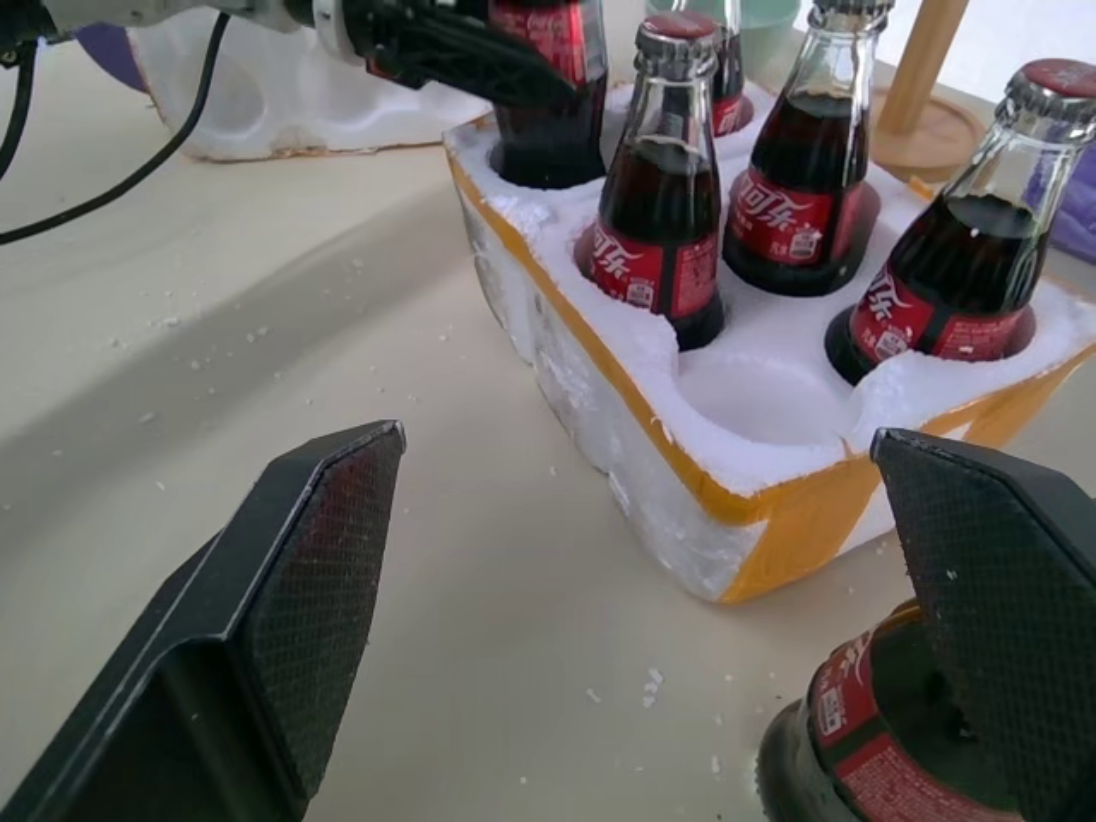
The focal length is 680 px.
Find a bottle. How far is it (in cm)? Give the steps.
Location: (656, 232)
Edges: (606, 183), (716, 180)
Apparent size = √((716 − 606)² + (183 − 180)²) = 110 px
Real size ≈ 3.9 cm
Distance from the camera = focal length × real size / apparent size = 680 × 3.9 / 110 = 24.1 cm
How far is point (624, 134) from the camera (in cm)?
23.9
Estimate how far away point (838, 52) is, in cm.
24.0
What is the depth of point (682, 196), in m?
0.24
